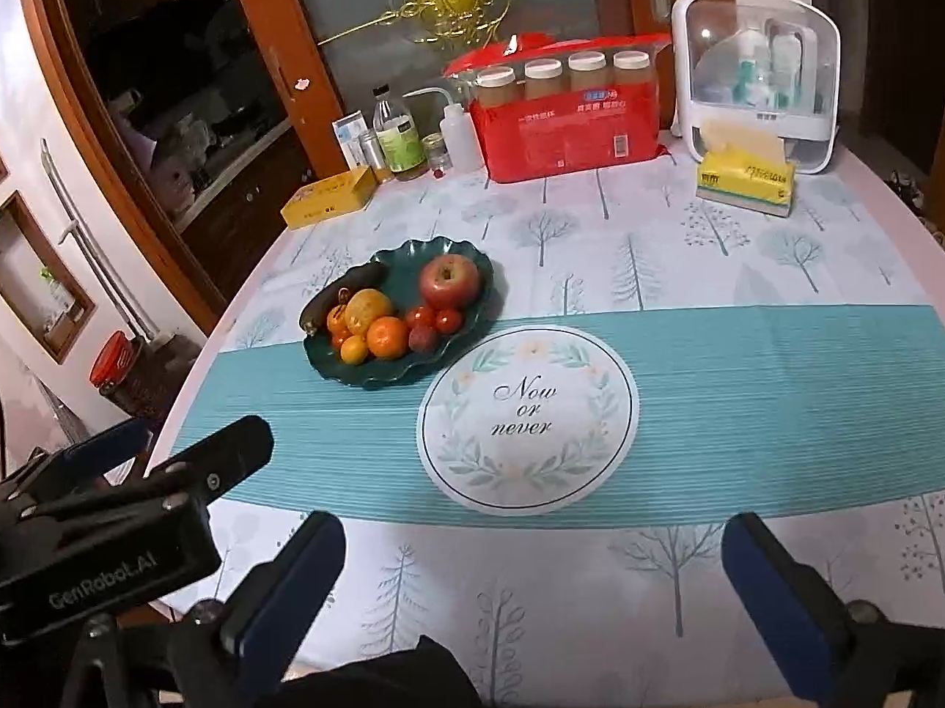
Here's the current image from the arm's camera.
After turning this image 90 degrees to the right, is the yellow tissue pack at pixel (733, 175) in the top or bottom half?
A) top B) bottom
B
Put a dot at the midpoint of the red apple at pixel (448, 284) and the yellow tissue pack: is the red apple to the dot's right or left?
A) right B) left
B
